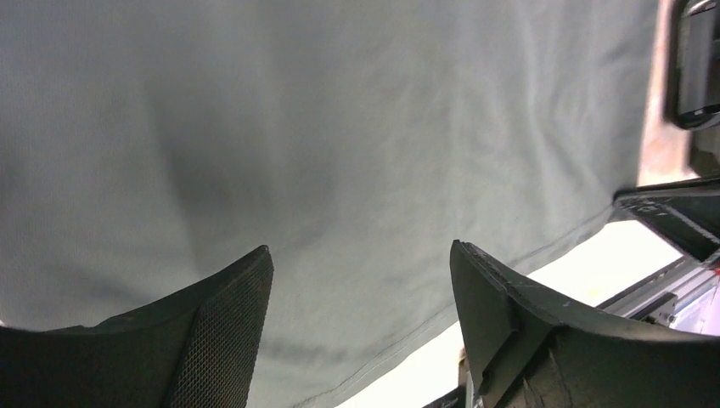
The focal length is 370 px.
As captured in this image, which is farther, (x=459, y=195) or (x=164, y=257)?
(x=459, y=195)

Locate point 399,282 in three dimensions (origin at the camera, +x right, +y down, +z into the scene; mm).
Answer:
(20, 48, 225)

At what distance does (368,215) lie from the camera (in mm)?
197

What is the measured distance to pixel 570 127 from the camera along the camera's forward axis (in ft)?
0.89

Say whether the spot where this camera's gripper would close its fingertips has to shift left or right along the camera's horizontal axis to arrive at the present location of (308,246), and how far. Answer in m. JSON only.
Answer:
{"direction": "left", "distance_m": 0.029}

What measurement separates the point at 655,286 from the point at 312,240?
1.688 ft

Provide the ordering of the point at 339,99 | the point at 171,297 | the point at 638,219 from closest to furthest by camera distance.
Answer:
the point at 171,297 → the point at 339,99 → the point at 638,219

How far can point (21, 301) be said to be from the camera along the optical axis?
12.9 centimetres

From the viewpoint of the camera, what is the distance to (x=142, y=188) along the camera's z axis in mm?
137

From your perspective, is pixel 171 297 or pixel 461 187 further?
pixel 461 187

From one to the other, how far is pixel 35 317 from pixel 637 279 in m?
0.55

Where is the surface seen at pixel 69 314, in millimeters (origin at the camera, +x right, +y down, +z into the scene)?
(-112, 42, 137)

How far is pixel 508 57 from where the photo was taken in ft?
0.71

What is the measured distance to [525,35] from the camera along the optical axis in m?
0.22

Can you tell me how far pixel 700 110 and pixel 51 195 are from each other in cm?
47.7

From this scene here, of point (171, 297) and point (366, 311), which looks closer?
point (171, 297)

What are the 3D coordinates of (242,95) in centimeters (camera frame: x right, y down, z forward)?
(-5.0, -4.3, 14.7)

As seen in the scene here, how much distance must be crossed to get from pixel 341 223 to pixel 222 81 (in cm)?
8.7

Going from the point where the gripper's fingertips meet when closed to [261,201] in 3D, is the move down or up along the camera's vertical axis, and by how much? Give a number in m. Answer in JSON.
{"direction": "up", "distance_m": 0.021}

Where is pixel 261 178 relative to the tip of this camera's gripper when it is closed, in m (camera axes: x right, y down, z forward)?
(-0.046, -0.030, 0.012)

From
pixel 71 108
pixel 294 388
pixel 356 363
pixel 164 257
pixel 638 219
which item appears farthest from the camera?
pixel 638 219

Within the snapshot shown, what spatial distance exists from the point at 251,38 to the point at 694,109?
0.40 metres

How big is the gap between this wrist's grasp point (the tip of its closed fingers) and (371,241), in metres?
0.06

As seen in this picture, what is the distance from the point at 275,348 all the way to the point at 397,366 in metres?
0.10

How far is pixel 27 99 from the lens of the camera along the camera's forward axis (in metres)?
0.11

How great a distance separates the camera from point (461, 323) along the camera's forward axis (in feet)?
0.44

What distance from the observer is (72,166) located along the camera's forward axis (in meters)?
0.12
